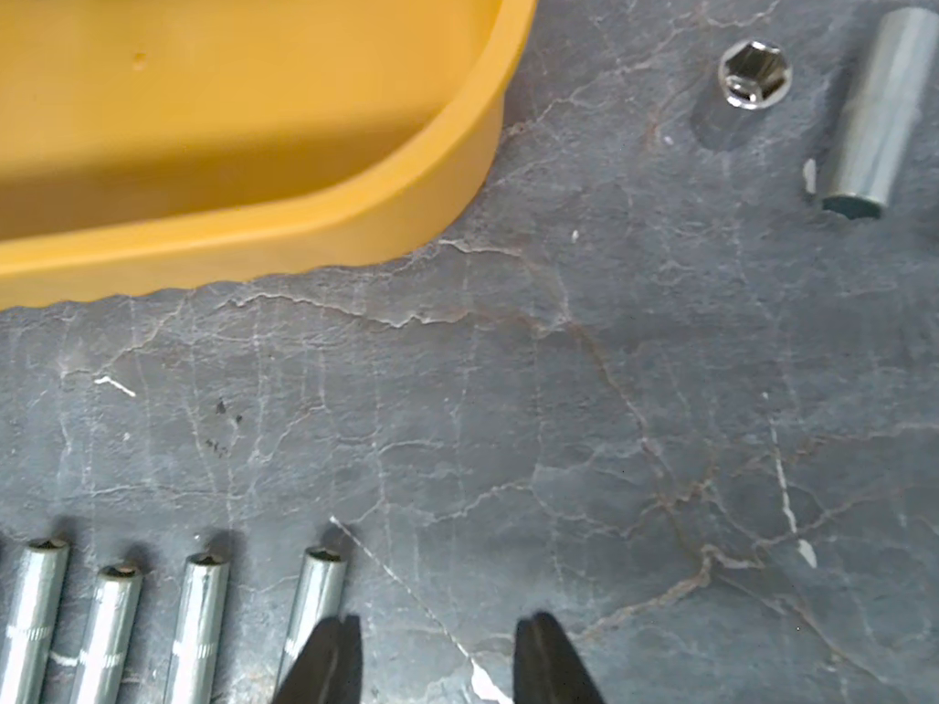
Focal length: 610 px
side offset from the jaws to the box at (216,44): left by 7.1 cm
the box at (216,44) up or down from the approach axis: up
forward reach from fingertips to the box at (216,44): 14.4 cm
